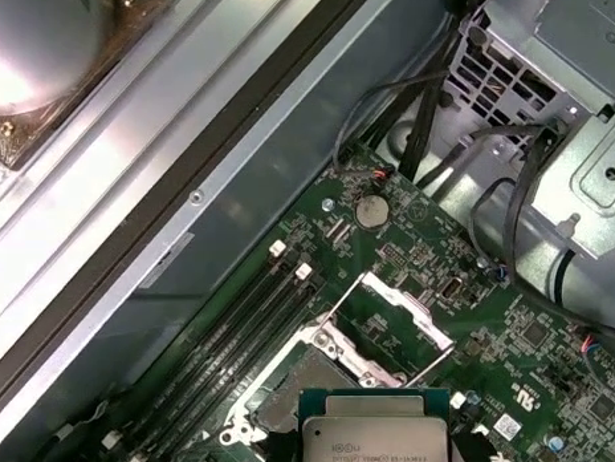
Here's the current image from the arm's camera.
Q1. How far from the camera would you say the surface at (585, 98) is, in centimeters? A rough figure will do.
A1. approx. 24 cm

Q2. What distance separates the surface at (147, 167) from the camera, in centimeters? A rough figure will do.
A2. approx. 37 cm

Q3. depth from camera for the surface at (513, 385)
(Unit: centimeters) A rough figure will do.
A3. approx. 30 cm

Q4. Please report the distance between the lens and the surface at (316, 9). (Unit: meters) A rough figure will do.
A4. approx. 0.18 m

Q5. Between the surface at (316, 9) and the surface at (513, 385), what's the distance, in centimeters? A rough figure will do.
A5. approx. 24 cm

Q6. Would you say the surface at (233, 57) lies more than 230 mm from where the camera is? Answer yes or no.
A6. yes

